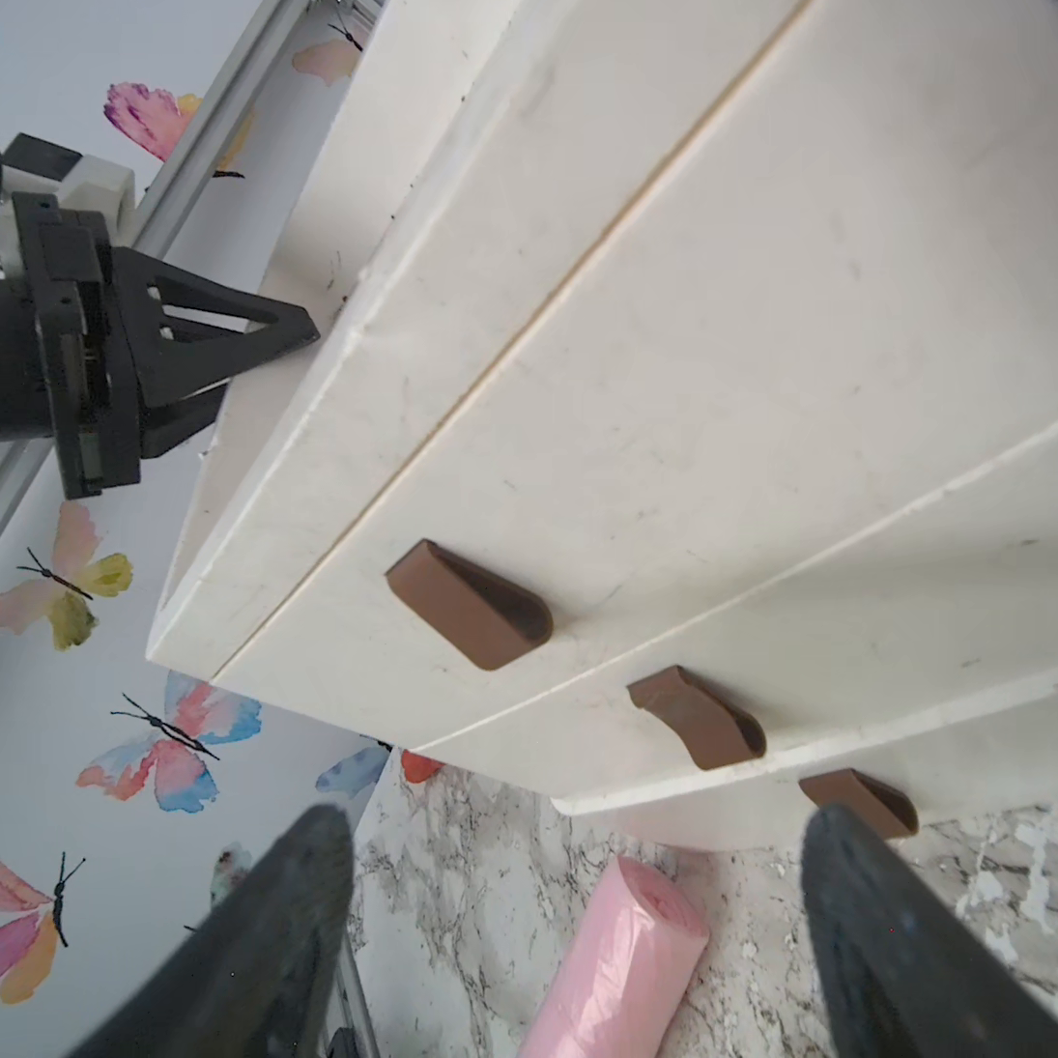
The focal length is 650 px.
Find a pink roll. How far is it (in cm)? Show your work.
Pixel: (620, 983)
Opposite edges: (567, 954), (678, 1006)
Span in pixels = √((678 − 567)² + (1006 − 954)²) = 123 px
Actual span ≈ 4.9 cm
Distance = focal length × actual span ÷ span in pixels = 650 × 4.9 ÷ 123 = 25.9 cm
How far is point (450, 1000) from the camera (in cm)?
40.8
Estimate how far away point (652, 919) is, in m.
0.267
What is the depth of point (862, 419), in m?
0.103
